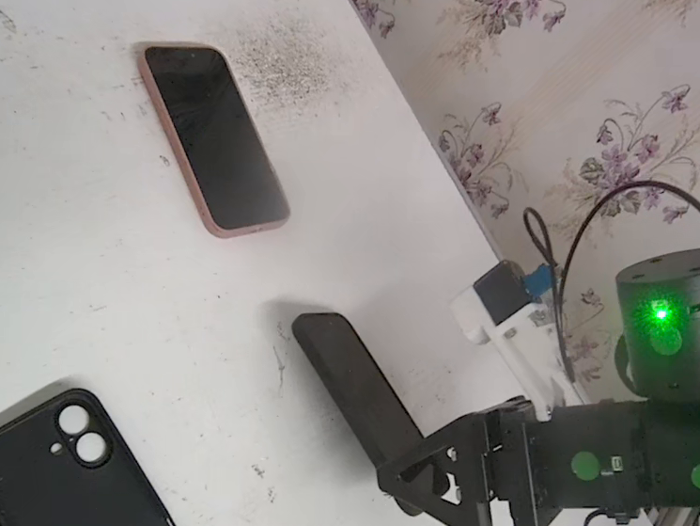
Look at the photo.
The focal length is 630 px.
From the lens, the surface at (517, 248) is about 75 centimetres away.
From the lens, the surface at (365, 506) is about 44 centimetres away.
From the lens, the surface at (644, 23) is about 61 centimetres away.
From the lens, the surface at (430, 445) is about 36 centimetres away.
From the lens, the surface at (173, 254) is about 44 centimetres away.
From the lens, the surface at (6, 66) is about 44 centimetres away.
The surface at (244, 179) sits 50 centimetres from the camera.
